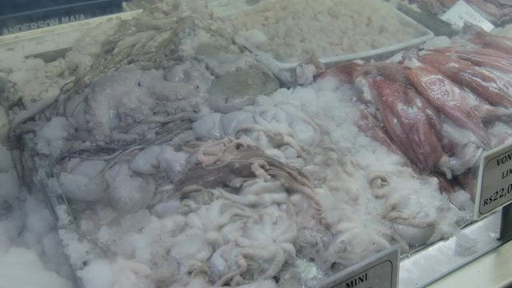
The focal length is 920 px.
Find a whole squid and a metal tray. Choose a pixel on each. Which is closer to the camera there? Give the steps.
Whole squid: at (410, 122), depth ≈ 173.2 cm
Metal tray: at (334, 61), depth ≈ 192.0 cm
Compare the depths: 173.2 < 192.0
Closer: whole squid
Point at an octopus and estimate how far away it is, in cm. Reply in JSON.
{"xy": [135, 102], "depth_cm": 165.8}
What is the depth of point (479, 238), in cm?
161.2
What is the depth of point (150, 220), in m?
1.50
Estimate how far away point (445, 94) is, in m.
1.77
